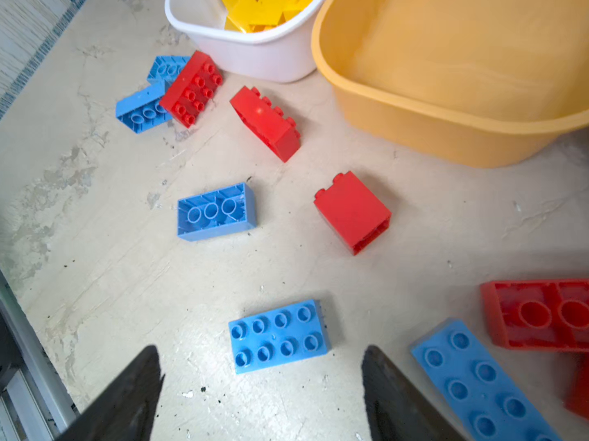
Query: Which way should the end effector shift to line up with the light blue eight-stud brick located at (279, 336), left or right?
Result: Right.
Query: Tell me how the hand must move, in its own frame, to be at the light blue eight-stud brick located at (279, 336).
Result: Right 1.2 cm, down 6.4 cm and forward 6.8 cm.
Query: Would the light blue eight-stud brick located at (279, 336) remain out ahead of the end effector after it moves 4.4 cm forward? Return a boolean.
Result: True
